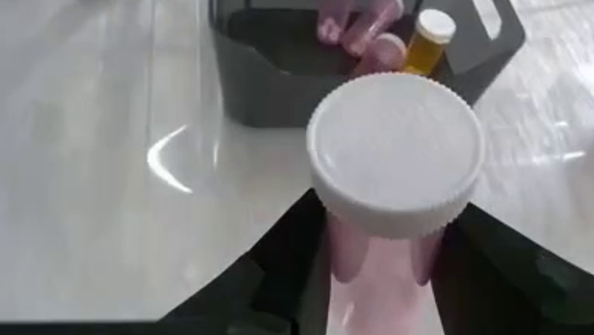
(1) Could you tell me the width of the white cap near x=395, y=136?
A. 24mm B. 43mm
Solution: A.
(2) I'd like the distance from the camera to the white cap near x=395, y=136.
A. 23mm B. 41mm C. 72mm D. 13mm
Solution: C.
